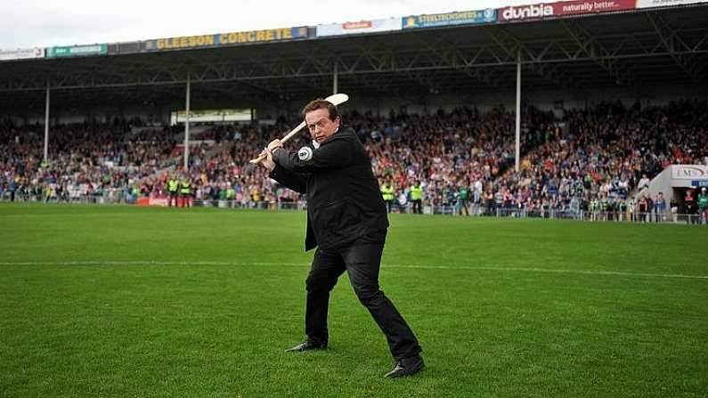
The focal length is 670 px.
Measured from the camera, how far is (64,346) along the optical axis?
567 centimetres

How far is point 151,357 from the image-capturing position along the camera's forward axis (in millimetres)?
5371

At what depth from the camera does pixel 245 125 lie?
5578 cm

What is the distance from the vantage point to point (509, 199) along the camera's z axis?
34.5m

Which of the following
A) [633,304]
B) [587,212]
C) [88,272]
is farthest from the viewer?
[587,212]

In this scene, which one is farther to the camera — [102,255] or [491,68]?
[491,68]

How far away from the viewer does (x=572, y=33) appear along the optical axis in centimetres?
3494

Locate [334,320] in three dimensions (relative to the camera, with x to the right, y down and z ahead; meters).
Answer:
(-0.20, 1.25, 6.93)

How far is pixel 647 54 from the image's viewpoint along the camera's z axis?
35.2 meters

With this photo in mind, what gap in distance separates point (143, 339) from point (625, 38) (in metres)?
35.7

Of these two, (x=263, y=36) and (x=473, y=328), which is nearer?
(x=473, y=328)

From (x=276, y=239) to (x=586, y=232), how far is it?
31.8ft

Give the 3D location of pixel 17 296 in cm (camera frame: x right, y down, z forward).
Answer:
(-399, 115, 799)

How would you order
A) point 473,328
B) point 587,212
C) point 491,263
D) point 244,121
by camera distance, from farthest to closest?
point 244,121
point 587,212
point 491,263
point 473,328

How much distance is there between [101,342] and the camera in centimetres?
584

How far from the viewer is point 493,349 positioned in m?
5.77

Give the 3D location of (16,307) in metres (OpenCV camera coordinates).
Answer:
(-3.65, 1.17, 7.29)

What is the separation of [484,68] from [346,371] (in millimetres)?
41520

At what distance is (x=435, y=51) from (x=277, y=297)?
3375 centimetres

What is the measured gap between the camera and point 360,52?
4150 centimetres

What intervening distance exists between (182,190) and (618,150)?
25.4 m

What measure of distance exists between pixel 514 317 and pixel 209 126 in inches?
2076

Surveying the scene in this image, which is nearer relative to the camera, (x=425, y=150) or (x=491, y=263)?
(x=491, y=263)
